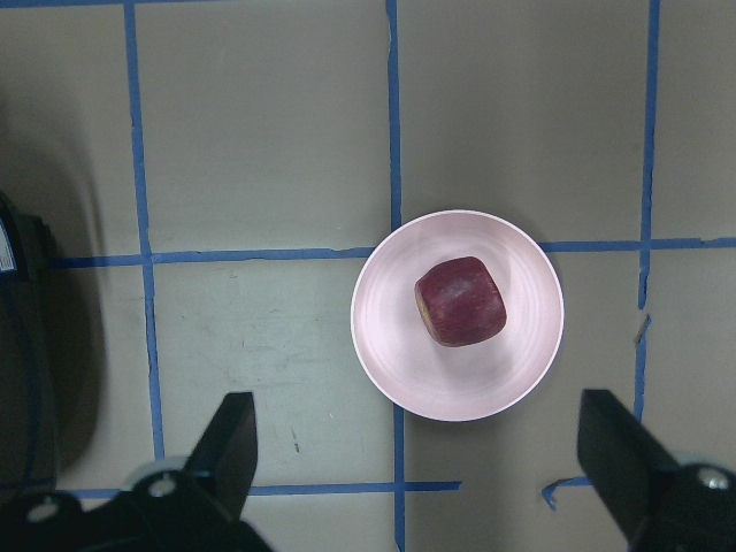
Compared with the apple, the jaws are further to the left in the image.
The translation of the apple at (458, 296) that puts it where the plate at (472, 382) is, in camera coordinates, is 2.6 cm right, 8.7 cm down and 8.2 cm forward.
